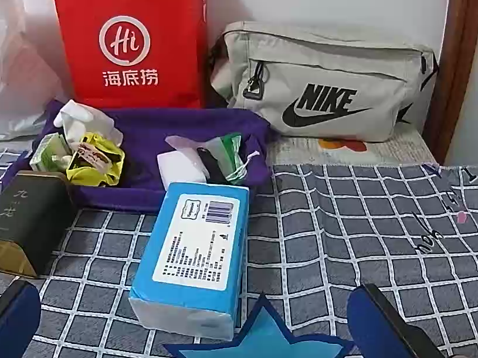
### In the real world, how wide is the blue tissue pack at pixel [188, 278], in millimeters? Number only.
90

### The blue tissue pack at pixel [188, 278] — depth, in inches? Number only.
11.9

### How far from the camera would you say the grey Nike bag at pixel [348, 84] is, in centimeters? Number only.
51.1

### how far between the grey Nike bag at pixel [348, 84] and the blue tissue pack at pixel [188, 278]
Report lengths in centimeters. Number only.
39.6

